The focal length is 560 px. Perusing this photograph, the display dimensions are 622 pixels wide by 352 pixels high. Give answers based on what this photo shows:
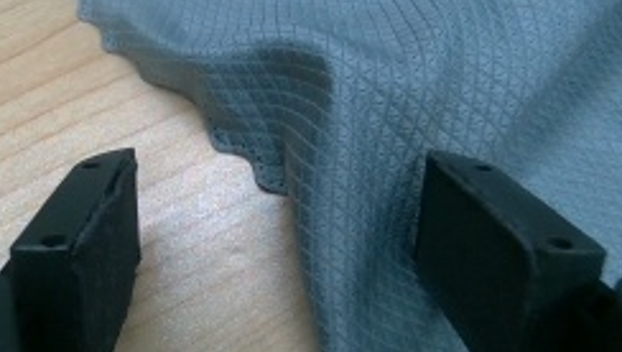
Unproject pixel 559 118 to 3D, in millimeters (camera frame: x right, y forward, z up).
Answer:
(56, 136, 13)

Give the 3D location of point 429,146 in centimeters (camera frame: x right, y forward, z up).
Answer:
(2.0, 10.2, 0.5)

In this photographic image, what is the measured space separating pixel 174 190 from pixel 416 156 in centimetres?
4.9

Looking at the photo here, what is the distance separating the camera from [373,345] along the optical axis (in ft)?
0.333

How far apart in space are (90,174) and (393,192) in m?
0.051

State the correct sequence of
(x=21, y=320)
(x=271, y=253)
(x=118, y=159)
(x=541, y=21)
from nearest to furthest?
(x=21, y=320)
(x=118, y=159)
(x=271, y=253)
(x=541, y=21)

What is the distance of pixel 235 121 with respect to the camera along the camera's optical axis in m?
0.119

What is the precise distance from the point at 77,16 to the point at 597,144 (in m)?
0.127

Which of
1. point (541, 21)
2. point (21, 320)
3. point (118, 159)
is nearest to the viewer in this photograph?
point (21, 320)

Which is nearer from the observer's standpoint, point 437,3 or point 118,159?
point 118,159

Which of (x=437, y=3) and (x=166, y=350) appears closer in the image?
(x=166, y=350)

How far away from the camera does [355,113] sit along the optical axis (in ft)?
0.308

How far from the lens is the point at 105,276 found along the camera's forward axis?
0.073 metres

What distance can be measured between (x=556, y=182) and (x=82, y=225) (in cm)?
10.1

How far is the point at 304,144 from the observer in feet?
0.312

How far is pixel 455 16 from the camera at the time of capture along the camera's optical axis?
0.417ft

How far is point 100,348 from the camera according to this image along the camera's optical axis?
0.070m

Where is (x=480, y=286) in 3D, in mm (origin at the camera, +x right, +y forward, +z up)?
(23, 81, -15)

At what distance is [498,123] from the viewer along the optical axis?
0.363 feet

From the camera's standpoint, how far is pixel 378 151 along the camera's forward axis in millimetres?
97

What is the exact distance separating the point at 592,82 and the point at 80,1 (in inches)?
5.05

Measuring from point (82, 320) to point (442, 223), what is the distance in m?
0.055

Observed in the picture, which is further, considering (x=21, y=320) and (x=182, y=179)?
(x=182, y=179)
